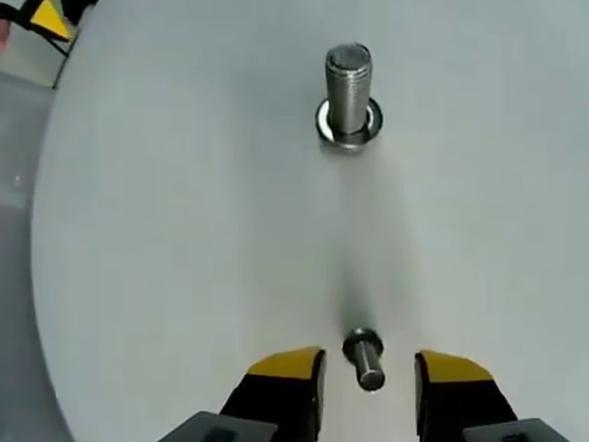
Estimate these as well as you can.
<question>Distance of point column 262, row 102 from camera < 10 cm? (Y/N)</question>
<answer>N</answer>
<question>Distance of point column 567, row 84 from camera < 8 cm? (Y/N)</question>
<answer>N</answer>
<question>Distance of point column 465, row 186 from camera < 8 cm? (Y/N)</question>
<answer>N</answer>
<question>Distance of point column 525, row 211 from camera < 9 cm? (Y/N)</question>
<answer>N</answer>
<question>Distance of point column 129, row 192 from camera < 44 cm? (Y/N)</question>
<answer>Y</answer>
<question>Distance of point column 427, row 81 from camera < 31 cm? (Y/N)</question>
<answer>Y</answer>
